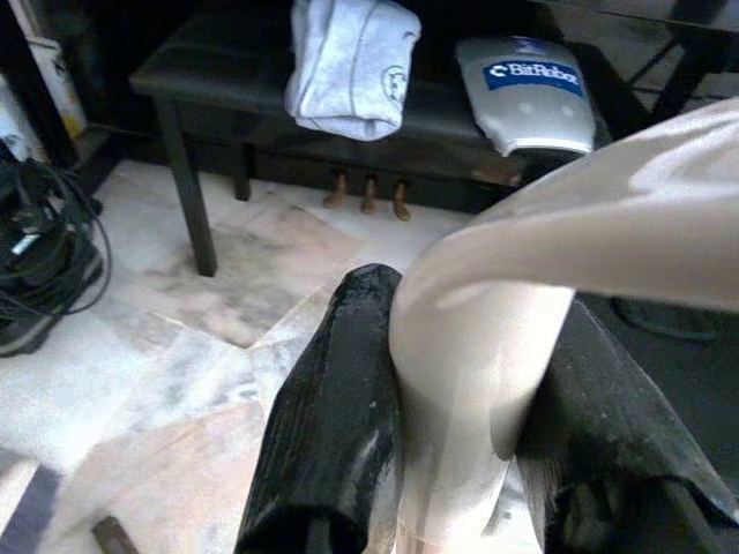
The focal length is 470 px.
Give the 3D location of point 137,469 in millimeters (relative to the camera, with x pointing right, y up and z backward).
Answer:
(-360, -304, -710)

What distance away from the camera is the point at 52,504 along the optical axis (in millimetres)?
667

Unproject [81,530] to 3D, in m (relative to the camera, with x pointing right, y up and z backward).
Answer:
(-0.411, -0.365, -0.652)

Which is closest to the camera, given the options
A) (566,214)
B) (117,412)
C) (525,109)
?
(566,214)

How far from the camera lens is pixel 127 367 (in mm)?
808

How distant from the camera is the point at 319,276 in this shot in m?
0.98

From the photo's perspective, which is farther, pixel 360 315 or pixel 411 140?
pixel 411 140

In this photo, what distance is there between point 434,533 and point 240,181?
3.486ft

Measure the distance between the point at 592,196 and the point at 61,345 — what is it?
3.172 ft

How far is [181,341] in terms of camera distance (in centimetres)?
85.0

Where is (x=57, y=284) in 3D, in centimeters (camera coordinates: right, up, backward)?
(-53.3, -2.3, -78.1)

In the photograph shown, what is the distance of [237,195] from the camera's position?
3.608 feet

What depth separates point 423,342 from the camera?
59 mm

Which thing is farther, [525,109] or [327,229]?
[327,229]

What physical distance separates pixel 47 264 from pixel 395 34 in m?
0.66

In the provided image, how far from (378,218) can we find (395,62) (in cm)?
52.6

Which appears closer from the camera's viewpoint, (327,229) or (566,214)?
(566,214)

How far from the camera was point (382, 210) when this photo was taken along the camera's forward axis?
1.13 metres

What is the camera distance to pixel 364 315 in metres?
0.07

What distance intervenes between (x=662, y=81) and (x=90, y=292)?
1.12 m

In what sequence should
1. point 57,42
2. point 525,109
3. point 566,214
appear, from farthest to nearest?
point 57,42, point 525,109, point 566,214

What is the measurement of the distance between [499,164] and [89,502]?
2.499 ft

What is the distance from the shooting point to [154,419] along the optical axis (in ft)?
2.49
